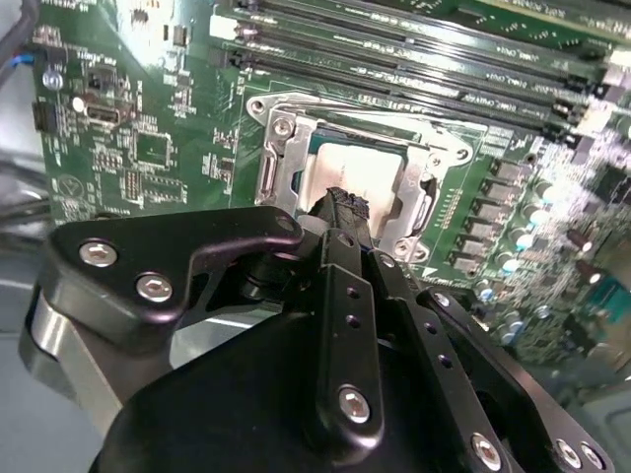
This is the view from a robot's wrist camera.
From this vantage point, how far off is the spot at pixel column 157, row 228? Approximately 83 mm
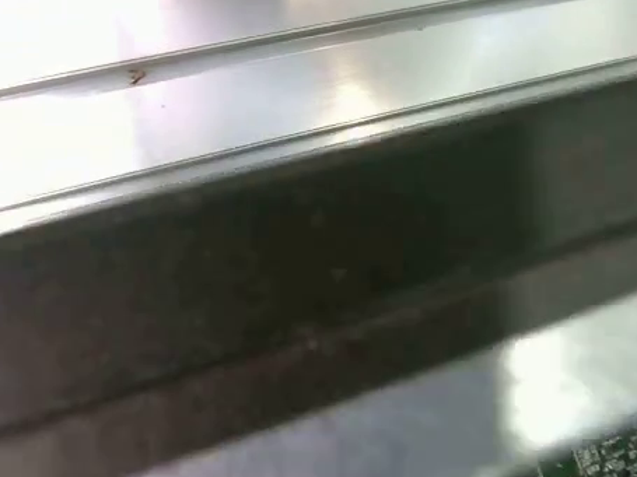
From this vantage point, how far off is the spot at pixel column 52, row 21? Approximately 193 mm
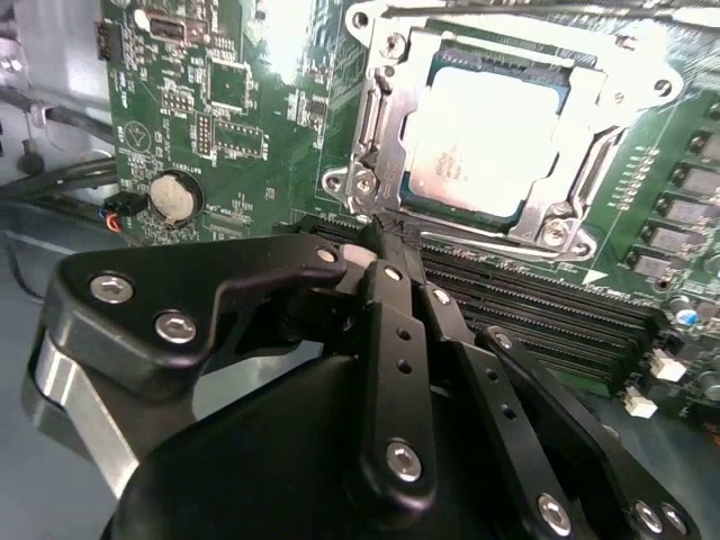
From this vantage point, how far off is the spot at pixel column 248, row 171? Approximately 177 mm
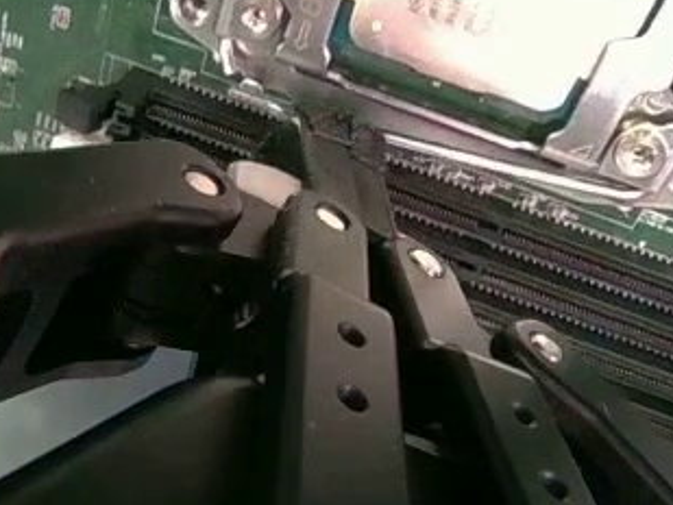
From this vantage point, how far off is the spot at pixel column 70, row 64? Approximately 165 mm
